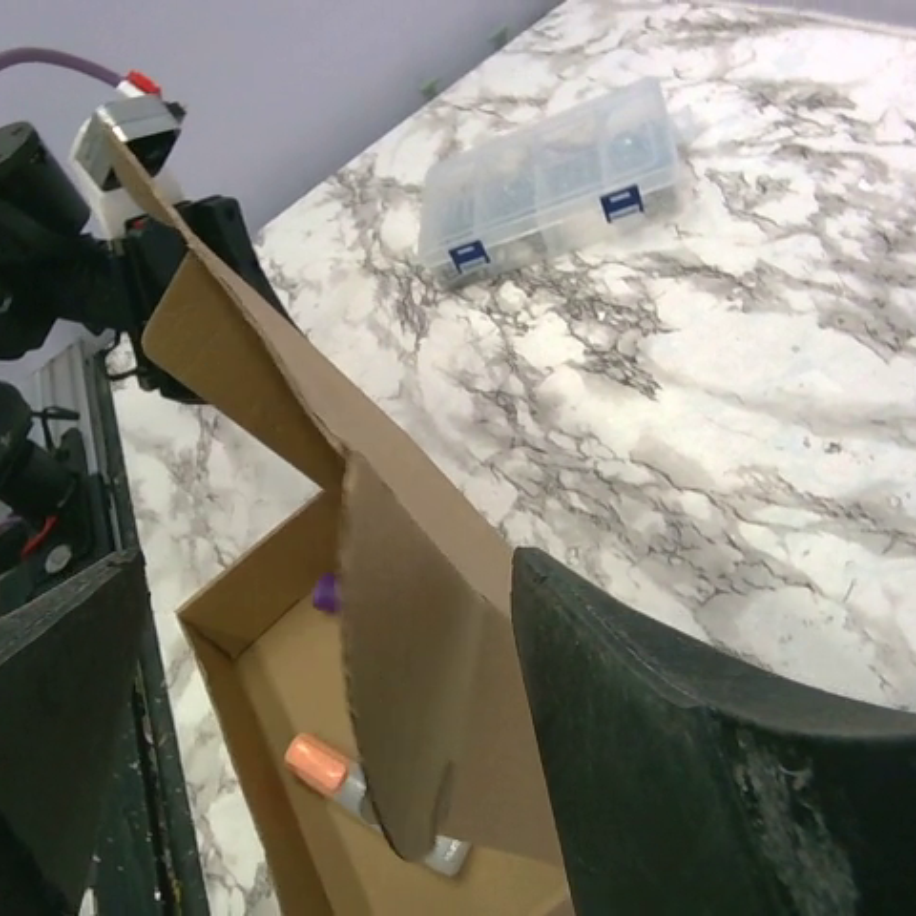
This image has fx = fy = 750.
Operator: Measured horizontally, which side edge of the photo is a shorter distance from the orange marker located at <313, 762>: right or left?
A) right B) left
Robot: B)
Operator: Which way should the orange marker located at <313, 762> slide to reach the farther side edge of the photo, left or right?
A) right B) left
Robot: A)
